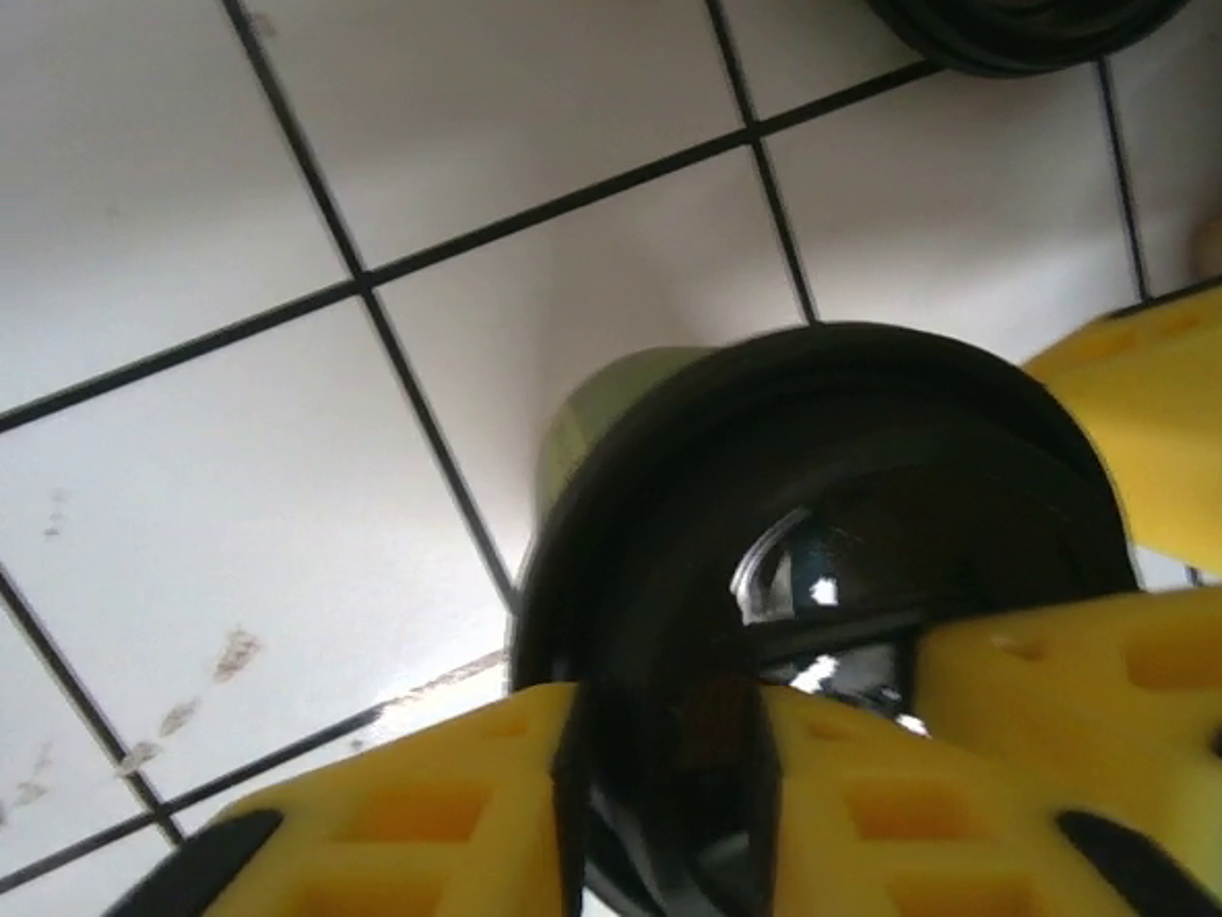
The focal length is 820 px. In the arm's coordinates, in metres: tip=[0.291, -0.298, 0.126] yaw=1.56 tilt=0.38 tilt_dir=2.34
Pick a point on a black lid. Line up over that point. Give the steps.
Black lid: pixel (826, 525)
Where the gripper would land: (668, 723)
Offset right in the image ≈ 0.020 m
Offset up in the image ≈ 0.022 m
Image right, in the arm's axes = (cos(yaw), sin(yaw)) = (cos(1.56), sin(1.56)) = (0.011, 1.000)
Image up, in the arm's axes = (-sin(yaw), cos(yaw)) = (-1.000, 0.011)
Move = offset right × image right + offset up × image up = 0.020 × (0.011, 1.000) + 0.022 × (-1.000, 0.011) = (-0.022, 0.020) m
New position = tip + move = (0.291, -0.298) + (-0.022, 0.020) = (0.269, -0.278) m
Distance to move = √((-0.022)² + 0.020²) = 0.030 m
Lined up before moving (within 0.02 m)? 0.030 ≥ 0.02, so no
